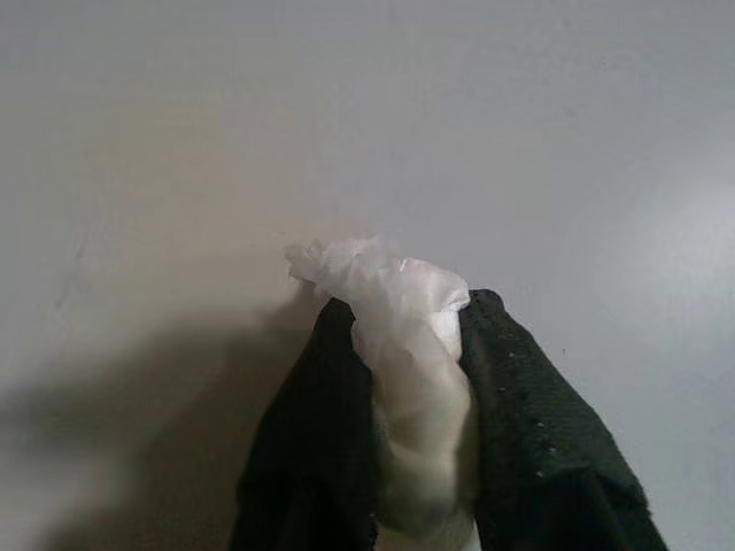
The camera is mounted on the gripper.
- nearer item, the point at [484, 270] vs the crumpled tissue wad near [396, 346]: crumpled tissue wad near [396, 346]
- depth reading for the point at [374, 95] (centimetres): 12.2
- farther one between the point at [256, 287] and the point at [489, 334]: point at [256, 287]
